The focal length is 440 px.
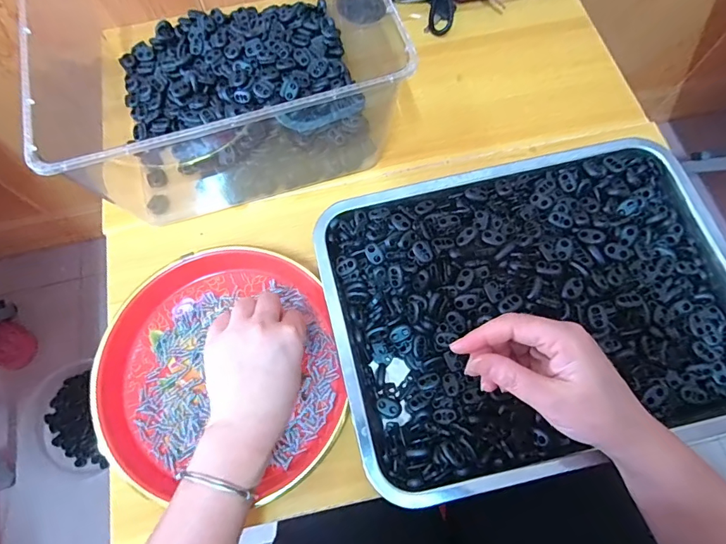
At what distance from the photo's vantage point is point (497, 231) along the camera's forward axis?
15.56 inches

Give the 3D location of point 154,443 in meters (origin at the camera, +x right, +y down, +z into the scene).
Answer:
(-0.182, 0.149, 0.374)

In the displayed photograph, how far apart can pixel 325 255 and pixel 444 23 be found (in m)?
0.37

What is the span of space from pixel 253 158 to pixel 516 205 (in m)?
0.27

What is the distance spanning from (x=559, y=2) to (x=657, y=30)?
491 mm

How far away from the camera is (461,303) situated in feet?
1.23

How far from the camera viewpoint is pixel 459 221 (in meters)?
0.41

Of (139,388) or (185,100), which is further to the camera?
(185,100)

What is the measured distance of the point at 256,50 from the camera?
49.2 cm

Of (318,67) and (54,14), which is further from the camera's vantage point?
(54,14)

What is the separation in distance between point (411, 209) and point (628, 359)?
22.6 cm

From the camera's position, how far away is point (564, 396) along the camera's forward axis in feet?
0.92

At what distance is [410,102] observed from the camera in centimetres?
52.0

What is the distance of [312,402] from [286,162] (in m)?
0.24

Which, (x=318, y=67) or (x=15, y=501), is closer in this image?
(x=318, y=67)

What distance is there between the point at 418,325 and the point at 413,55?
22.1cm

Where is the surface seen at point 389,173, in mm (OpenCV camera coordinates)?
(29, -108, 480)

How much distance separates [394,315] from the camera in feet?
1.26

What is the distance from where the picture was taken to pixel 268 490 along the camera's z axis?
1.175ft

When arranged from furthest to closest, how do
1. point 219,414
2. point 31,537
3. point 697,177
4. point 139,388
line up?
point 697,177
point 31,537
point 139,388
point 219,414

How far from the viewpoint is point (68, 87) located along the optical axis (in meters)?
0.67

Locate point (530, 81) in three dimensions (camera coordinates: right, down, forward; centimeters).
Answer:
(19.7, -22.6, 52.6)

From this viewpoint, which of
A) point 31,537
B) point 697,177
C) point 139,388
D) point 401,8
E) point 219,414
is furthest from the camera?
point 697,177
